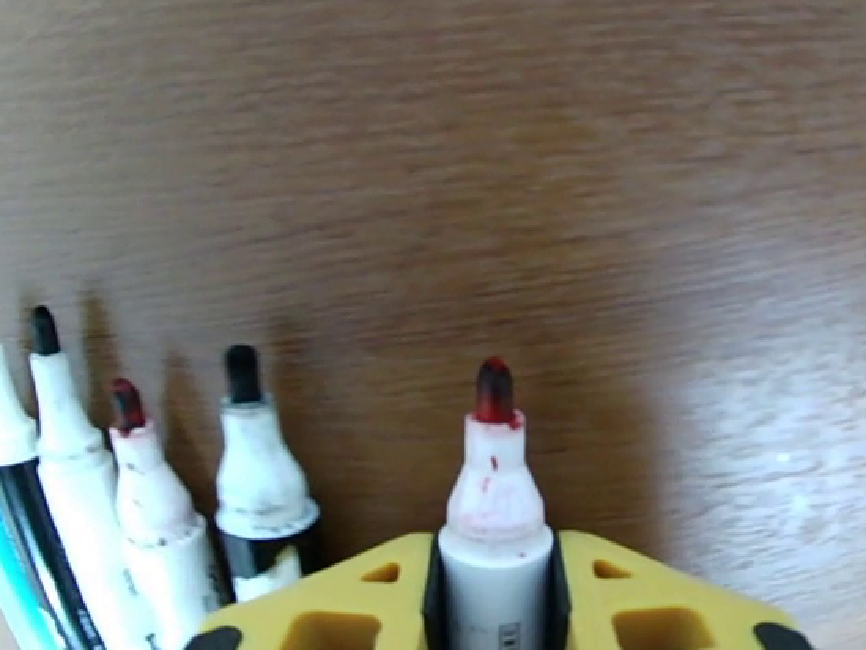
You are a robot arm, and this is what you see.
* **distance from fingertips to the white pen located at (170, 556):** 5.3 cm
